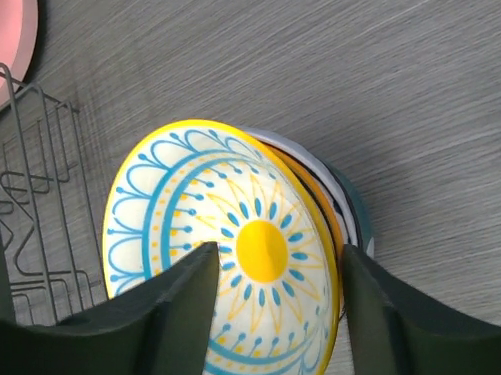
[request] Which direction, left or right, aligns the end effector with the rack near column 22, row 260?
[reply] left
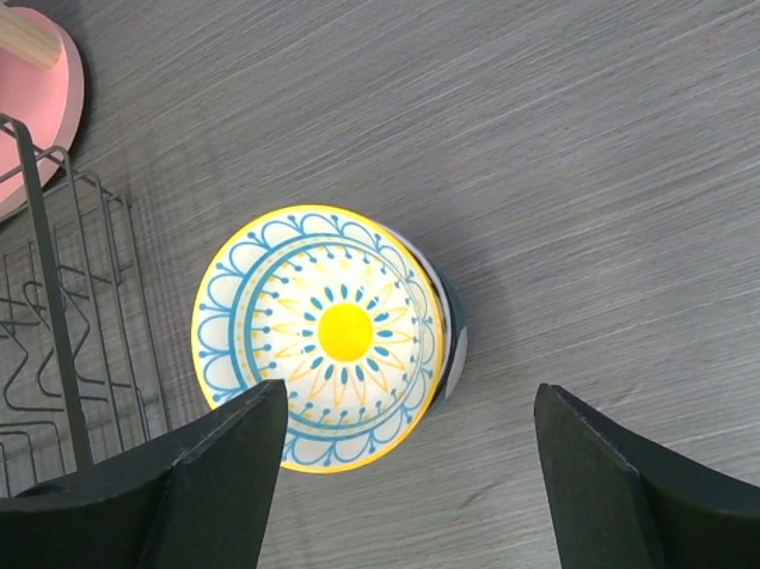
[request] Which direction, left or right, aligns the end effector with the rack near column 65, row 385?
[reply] left
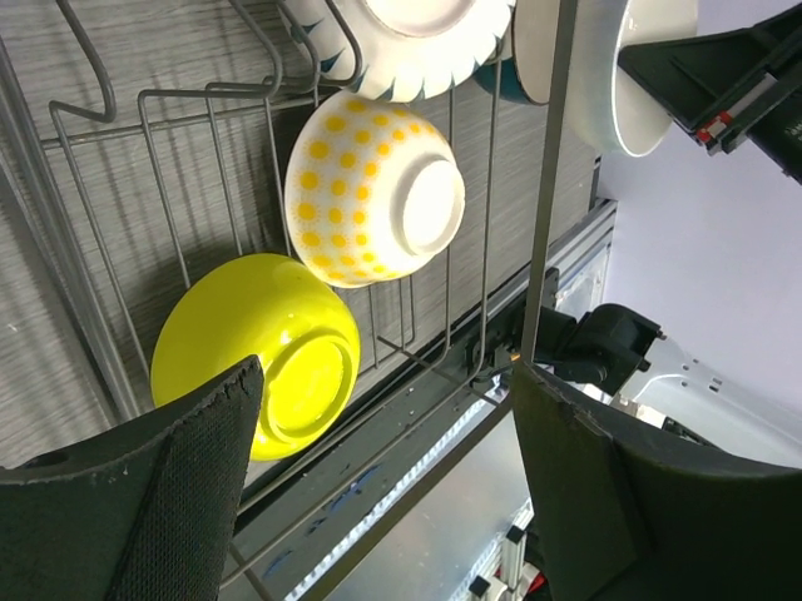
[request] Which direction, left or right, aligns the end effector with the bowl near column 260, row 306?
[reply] left
